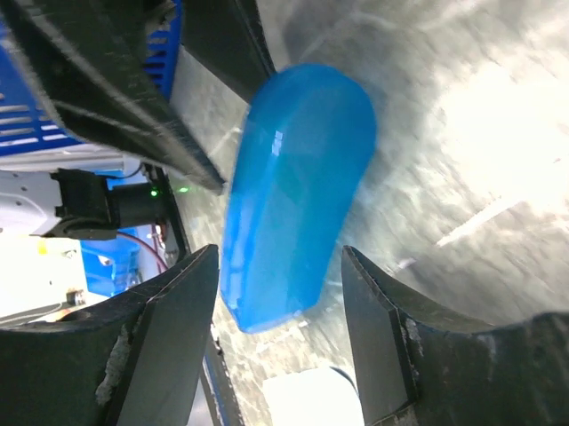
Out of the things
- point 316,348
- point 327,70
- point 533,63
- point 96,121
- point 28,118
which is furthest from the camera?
point 28,118

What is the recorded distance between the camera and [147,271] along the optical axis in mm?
756

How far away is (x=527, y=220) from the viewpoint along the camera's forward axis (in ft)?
0.371

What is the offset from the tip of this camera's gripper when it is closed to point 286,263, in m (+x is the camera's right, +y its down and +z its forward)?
(0.003, 0.008, 0.026)

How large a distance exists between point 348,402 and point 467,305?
11.2 cm

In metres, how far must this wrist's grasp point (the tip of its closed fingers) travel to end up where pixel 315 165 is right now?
0.041

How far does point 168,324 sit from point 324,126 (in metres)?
0.096

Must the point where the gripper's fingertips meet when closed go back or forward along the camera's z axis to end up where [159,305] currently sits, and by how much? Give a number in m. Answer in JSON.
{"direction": "back", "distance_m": 0.065}

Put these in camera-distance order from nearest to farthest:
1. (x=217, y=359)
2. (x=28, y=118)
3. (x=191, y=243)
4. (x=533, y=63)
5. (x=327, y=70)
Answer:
(x=533, y=63) < (x=327, y=70) < (x=28, y=118) < (x=217, y=359) < (x=191, y=243)

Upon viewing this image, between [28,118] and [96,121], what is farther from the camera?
[28,118]

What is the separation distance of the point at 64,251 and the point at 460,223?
2.700 meters

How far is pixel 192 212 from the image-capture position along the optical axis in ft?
1.387

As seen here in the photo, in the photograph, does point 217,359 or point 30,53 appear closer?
point 30,53

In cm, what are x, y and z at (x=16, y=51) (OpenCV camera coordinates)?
(-9.4, -5.5, 11.9)

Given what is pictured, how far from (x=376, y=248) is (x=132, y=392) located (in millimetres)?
128

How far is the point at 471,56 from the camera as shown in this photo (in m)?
0.120

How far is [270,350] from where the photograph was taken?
0.292 m

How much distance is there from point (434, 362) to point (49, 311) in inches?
110.77

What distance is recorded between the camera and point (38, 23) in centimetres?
10.2

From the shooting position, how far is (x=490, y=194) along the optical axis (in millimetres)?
122

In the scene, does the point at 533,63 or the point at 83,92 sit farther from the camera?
the point at 83,92

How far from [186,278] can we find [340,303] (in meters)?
0.120

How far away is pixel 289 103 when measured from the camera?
5.37 inches

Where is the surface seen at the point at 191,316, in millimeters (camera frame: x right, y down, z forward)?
(-31, 33, 108)

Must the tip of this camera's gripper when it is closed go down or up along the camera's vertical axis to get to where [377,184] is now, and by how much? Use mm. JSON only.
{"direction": "up", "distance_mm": 31}

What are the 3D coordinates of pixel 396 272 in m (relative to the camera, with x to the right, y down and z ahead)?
(0.050, 0.029, 0.164)

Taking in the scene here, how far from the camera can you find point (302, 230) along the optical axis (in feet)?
0.546
